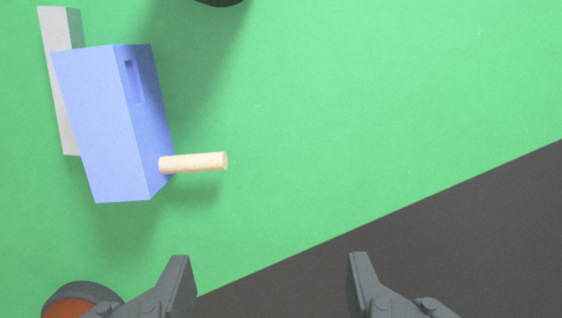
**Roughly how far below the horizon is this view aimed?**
70°

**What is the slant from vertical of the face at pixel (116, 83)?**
89°

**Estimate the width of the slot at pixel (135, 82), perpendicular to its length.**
1.7cm

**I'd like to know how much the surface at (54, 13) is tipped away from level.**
0°

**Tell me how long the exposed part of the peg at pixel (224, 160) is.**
5.2cm

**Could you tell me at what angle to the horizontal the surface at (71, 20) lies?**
90°

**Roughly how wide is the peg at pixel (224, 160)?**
1.5cm

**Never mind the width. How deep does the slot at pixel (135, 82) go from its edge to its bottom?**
0.3cm

